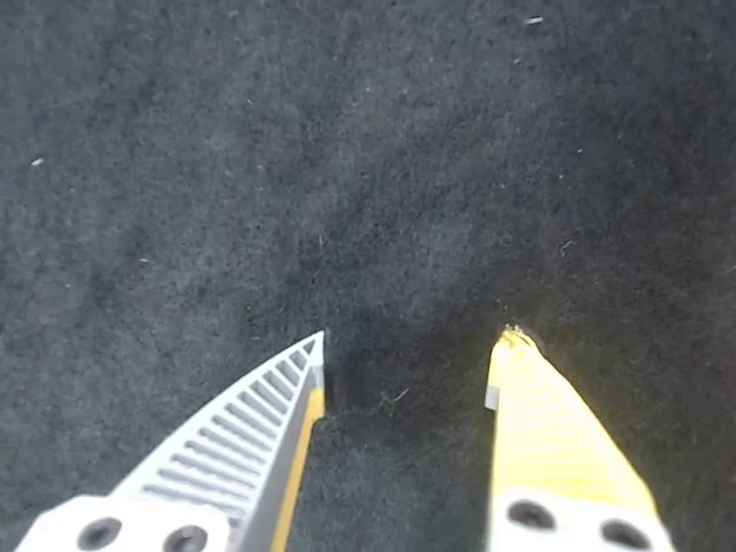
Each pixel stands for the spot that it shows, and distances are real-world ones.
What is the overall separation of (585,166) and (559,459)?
71 mm

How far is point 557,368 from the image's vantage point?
0.133 metres

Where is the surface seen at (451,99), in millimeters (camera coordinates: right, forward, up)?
(23, 125, 41)

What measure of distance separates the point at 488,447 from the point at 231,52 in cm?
11.8

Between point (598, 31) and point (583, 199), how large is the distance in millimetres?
39

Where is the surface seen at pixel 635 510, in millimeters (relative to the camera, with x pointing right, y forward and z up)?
(41, 76, -35)

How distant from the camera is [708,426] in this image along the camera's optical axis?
13.4 cm

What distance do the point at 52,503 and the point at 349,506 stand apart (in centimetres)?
8.0

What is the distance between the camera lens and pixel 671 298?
130 millimetres

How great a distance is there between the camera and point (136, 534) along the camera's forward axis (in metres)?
0.068

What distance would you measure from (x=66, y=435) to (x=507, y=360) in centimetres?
11.5

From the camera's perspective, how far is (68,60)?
12.7cm

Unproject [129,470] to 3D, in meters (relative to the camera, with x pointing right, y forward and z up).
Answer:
(-0.060, 0.139, -0.053)

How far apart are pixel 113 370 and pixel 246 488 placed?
7.2 centimetres

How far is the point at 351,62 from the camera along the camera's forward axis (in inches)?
4.93

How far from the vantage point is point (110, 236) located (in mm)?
132

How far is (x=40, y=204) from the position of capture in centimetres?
13.2

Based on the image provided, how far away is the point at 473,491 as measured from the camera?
138 mm
